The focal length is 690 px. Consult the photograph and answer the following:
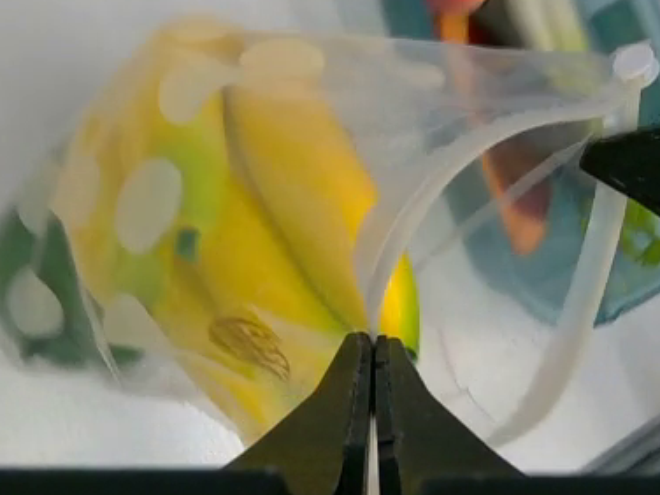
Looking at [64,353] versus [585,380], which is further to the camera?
[585,380]

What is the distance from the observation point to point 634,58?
0.842ft

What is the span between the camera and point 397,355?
125 millimetres

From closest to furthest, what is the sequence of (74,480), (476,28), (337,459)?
(74,480)
(337,459)
(476,28)

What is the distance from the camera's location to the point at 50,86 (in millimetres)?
458

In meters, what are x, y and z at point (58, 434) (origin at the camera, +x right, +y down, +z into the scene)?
(-0.167, 0.116, 0.433)

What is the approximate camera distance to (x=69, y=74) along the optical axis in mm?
463

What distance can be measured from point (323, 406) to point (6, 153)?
0.406 m

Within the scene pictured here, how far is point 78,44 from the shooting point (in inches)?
18.41

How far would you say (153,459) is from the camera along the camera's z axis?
0.451m

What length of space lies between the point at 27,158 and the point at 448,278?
0.307m

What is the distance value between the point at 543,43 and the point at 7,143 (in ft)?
1.385

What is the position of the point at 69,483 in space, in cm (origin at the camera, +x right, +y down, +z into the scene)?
(-1.2, 1.1, 3.3)

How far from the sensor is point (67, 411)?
1.433ft

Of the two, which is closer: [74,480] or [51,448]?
[74,480]

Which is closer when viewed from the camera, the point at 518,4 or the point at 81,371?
the point at 81,371

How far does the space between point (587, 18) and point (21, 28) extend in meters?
0.462

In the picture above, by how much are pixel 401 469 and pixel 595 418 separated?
578mm

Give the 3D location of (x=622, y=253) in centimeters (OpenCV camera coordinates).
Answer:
(25.9, 0.5, 58.7)

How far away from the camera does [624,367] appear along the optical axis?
610 mm

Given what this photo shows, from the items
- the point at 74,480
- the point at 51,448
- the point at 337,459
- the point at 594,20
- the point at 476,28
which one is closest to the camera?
the point at 74,480

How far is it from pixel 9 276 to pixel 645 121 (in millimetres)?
520

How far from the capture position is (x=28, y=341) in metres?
0.429
